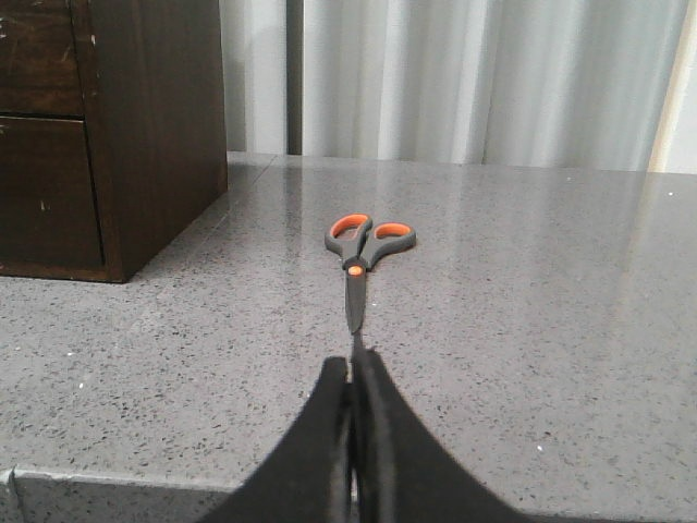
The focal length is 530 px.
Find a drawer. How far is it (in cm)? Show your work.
Position in the image: (49, 228)
Edges: (51, 120), (51, 264)
Size in pixels = 264 - 120 = 144 px
Physical size ~ 9.9 cm
Distance from the camera = focal length * physical size / size in pixels = 530 * 9.9 / 144 = 36.4 cm
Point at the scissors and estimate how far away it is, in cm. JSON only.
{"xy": [362, 244], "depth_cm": 45.9}
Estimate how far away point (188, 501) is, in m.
0.222
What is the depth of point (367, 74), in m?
0.745
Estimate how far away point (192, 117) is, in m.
0.479
